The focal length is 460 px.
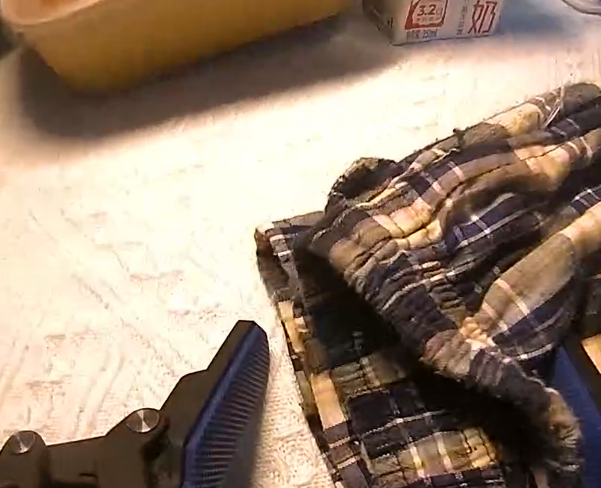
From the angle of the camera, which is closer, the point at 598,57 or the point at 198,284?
the point at 198,284

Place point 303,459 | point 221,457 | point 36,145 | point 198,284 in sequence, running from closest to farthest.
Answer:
point 221,457
point 303,459
point 198,284
point 36,145

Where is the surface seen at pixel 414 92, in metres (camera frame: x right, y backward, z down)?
(0.047, -0.183, -0.064)

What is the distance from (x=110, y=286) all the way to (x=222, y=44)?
108 mm

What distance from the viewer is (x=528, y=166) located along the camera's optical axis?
102 millimetres

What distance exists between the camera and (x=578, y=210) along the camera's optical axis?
10.0 centimetres

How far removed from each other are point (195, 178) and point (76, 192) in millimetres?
45

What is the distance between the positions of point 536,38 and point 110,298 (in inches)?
9.58

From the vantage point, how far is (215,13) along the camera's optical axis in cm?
15.8

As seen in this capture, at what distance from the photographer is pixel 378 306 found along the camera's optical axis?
9.3 cm

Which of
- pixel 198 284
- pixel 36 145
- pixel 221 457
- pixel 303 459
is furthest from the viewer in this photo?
pixel 36 145

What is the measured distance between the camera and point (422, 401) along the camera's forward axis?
9.9 centimetres

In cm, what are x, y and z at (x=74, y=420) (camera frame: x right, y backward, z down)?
(-6.6, -11.2, 4.9)

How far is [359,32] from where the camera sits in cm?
20.4

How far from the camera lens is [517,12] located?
228 mm

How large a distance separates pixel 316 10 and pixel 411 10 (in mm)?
44

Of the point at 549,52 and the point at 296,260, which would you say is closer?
the point at 296,260

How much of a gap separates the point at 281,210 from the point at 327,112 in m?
0.050

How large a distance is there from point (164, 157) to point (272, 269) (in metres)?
0.061

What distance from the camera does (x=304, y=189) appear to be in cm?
15.5

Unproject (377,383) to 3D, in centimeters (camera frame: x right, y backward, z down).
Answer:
(1.7, -10.4, 3.3)

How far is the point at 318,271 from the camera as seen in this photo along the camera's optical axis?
11.5 cm

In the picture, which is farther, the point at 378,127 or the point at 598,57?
the point at 598,57
